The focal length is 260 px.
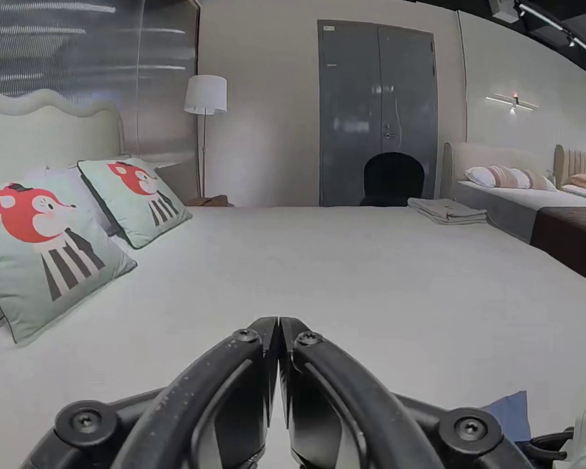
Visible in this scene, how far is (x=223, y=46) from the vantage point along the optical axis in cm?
236.6

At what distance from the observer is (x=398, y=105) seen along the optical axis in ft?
8.507

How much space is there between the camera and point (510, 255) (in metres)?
0.699

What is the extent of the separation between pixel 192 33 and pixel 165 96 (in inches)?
41.94

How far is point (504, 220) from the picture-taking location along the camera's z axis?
180.6cm

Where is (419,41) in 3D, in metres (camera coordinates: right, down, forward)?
(1.538, -2.243, 2.305)

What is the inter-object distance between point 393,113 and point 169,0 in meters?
2.633

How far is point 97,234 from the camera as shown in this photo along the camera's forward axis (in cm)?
57.2

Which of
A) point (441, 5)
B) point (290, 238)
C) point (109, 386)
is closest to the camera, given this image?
point (109, 386)

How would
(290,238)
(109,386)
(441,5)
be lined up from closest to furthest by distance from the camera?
(109,386) < (290,238) < (441,5)

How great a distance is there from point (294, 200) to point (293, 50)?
5.611 ft

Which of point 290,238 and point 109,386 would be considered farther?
point 290,238

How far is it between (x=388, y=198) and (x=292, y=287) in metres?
1.580

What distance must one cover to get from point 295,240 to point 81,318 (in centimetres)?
67.9

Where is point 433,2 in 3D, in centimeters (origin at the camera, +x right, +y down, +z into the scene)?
(183.8, -288.3, 210.1)

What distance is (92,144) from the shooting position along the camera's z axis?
3.298 ft

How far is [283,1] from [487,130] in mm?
2989

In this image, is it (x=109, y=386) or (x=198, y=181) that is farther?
(x=198, y=181)

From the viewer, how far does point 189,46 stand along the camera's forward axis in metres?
2.183

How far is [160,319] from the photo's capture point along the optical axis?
0.468m

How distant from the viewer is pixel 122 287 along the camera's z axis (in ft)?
1.849

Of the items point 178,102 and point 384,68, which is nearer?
point 178,102

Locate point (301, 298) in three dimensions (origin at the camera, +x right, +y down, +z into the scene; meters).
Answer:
(0.018, 0.140, 0.562)
